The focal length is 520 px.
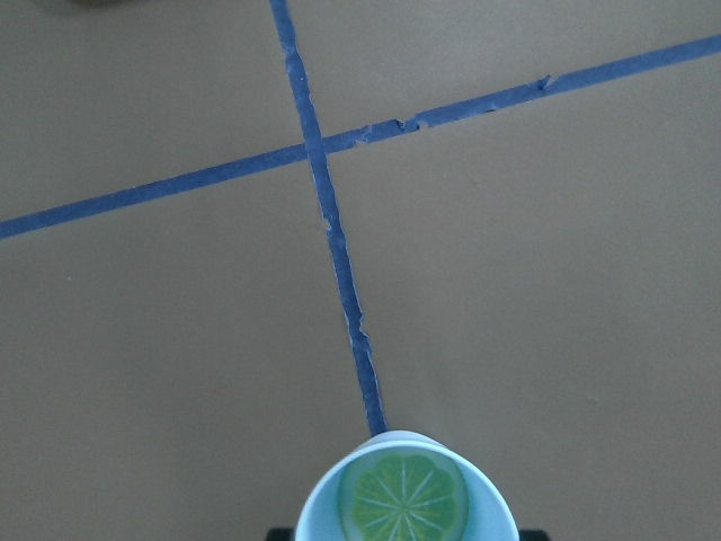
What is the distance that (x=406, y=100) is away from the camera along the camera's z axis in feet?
0.949

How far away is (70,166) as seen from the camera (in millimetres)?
301

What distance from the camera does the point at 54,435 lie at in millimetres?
280

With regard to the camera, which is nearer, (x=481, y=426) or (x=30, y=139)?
(x=481, y=426)

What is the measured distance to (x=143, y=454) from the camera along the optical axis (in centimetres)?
27.5

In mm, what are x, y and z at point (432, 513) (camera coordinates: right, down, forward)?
(31, 110, 233)

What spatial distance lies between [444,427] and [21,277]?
0.248m

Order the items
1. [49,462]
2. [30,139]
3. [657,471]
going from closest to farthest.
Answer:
[657,471], [49,462], [30,139]

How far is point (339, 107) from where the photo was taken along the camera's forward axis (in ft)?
0.958

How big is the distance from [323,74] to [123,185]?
13.0cm

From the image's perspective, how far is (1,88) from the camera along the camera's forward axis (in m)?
0.312

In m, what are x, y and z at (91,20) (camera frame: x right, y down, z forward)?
(-0.163, -0.150, 0.314)

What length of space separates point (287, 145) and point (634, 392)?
0.729 feet

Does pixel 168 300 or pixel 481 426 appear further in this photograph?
pixel 168 300

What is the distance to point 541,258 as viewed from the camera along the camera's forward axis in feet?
0.889

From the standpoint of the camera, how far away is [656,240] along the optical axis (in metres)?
0.267

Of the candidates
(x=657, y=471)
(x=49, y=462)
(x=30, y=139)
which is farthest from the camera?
(x=30, y=139)

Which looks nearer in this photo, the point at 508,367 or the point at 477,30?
the point at 508,367

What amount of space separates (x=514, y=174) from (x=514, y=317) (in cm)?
7.6

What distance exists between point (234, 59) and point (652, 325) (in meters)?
0.269

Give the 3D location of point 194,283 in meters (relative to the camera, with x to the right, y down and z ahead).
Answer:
(-0.092, 0.008, 0.285)

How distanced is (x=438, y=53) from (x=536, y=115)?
0.212 feet

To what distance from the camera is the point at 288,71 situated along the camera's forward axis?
0.298 meters
